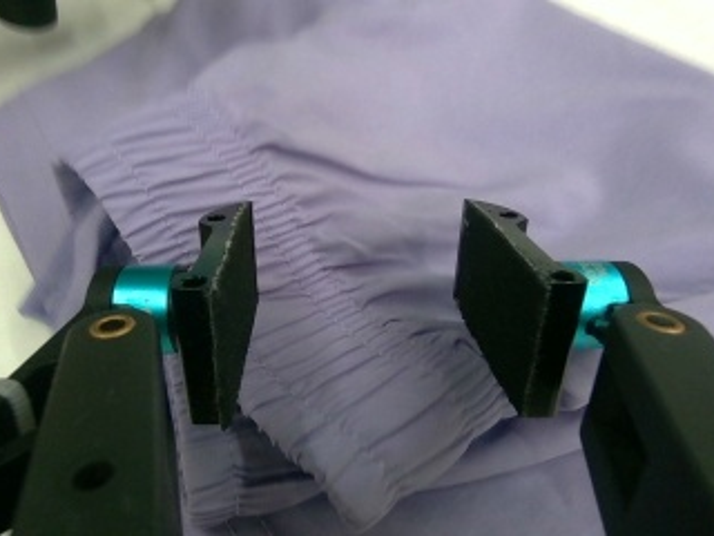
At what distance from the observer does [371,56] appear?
0.176 m

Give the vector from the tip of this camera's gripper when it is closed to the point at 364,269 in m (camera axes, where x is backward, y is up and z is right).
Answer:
(-0.014, 0.006, 0.002)

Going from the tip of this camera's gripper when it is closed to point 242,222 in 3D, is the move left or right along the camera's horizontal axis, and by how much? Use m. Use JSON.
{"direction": "left", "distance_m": 0.023}

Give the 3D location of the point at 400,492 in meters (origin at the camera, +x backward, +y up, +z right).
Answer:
(-0.092, -0.042, 0.008)

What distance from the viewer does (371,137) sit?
0.510ft

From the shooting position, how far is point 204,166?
13.4 centimetres

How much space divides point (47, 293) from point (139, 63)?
0.340 feet

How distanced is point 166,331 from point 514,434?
69mm

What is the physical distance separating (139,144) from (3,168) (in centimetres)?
8.2

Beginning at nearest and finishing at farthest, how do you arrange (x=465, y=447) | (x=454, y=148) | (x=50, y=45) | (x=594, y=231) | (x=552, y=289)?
(x=552, y=289), (x=465, y=447), (x=594, y=231), (x=454, y=148), (x=50, y=45)

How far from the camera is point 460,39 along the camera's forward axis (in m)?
0.179

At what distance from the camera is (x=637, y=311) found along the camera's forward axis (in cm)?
7.3

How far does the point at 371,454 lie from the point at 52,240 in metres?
0.128

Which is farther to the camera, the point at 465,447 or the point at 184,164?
the point at 184,164

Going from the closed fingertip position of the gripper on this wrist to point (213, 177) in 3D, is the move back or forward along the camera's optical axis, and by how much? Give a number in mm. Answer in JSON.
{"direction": "forward", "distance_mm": 21}

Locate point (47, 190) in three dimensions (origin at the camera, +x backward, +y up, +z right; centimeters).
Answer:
(-16.4, 2.8, -11.0)

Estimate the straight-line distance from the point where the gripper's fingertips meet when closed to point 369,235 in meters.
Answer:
0.024

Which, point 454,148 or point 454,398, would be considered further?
point 454,148

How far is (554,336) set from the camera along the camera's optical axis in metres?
0.074

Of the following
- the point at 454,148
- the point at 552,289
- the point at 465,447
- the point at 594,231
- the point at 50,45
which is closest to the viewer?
the point at 552,289

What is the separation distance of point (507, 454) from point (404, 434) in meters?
0.020

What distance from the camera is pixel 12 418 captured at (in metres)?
0.063

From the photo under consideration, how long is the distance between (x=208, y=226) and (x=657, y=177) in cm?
11.9

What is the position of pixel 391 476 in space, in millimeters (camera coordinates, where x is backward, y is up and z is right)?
(-92, -39, 6)

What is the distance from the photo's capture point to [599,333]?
76 millimetres

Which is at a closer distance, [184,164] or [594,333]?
[594,333]

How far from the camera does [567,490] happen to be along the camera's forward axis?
94mm
